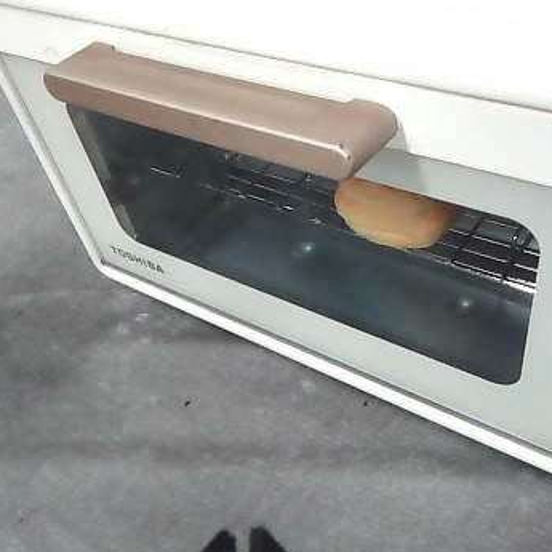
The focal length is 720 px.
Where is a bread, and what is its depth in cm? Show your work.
Pixel: (392, 213)
Opposite edges: (335, 201), (444, 232)
Size in pixels = √((444 − 335)² + (232 − 201)²) = 113 px
True size ≈ 4.9 cm
Distance = focal length × true size / size in pixels = 720 × 4.9 / 113 = 31.2 cm
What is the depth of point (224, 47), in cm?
24.3
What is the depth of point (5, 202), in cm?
57.3
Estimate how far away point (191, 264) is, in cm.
39.5
